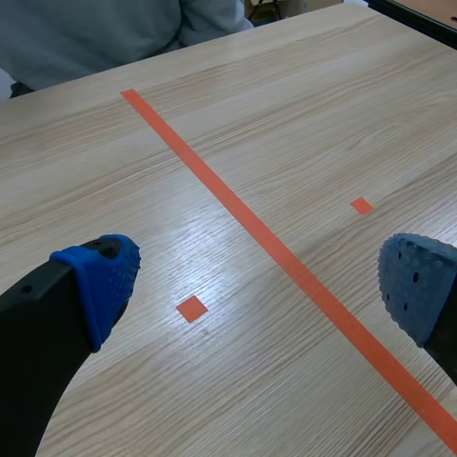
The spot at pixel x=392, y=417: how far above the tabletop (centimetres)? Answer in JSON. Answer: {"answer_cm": 0.0}
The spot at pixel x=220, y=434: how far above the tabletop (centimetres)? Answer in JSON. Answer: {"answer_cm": 0.0}
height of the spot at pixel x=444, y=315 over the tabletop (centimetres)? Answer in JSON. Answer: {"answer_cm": 21.6}
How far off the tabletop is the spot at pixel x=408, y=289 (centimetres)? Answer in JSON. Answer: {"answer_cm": 21.0}
